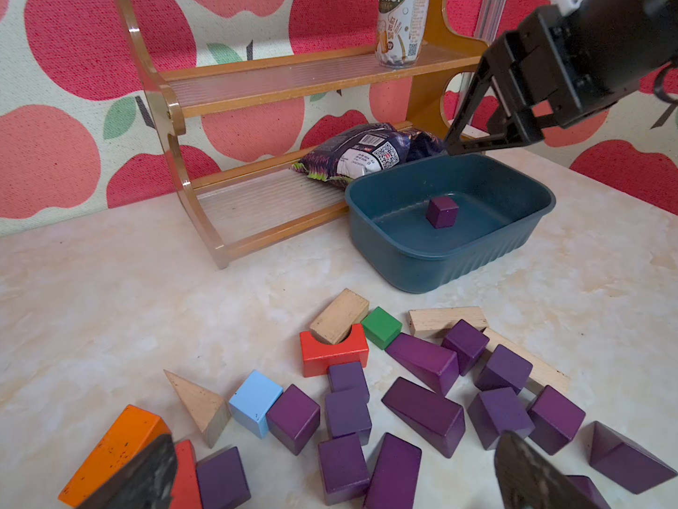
If the frame were rotated by one half-turn, where would the orange block near [138, 425] sit relative to the light-blue cube near [260, 392], left or right? right
If you reflected this image in a mirror held along its bottom edge, would the reflection show the light-blue cube near [260, 392] to the right or left of the orange block near [138, 425]? right
